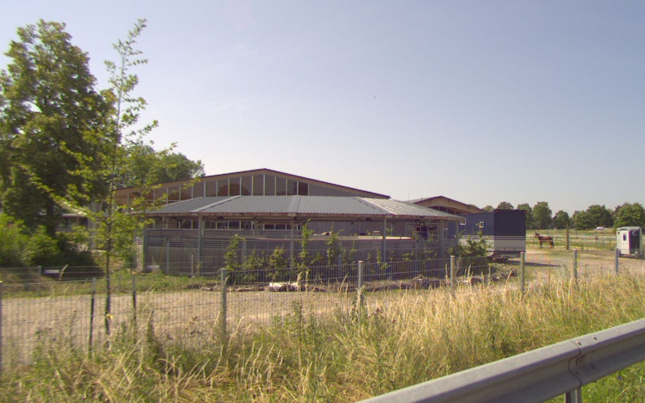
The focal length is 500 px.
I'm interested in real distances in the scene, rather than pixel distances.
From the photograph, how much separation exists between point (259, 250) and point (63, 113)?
751 inches

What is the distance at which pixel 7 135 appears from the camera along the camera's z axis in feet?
112

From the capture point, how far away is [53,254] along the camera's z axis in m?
28.1

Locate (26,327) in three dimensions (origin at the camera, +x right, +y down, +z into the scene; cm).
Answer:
(-652, 269, 1164)

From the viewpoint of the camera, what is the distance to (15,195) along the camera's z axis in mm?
30935

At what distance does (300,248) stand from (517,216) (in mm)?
19026

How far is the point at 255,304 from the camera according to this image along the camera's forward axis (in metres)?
14.9

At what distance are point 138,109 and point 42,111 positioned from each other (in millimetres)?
28138

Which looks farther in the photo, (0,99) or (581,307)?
(0,99)

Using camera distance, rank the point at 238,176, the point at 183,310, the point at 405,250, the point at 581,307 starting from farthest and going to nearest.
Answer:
the point at 238,176
the point at 405,250
the point at 183,310
the point at 581,307

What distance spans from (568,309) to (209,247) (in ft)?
62.2

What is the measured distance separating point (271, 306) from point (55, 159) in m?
22.2

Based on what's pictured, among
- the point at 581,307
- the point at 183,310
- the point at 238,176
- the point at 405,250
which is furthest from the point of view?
the point at 238,176

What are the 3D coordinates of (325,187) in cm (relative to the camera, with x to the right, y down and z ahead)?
(37, -138, 5123)

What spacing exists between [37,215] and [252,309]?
23002mm

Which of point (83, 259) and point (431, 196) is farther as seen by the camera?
point (431, 196)

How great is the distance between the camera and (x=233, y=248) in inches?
950

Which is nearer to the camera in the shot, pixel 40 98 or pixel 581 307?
pixel 581 307

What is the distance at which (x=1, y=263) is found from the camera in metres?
25.9

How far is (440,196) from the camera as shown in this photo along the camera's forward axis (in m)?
50.3

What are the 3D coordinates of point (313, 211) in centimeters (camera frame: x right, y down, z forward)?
(-35, 40, 2071)

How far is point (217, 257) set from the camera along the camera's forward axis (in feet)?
71.0

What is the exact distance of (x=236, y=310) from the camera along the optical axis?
13.6m
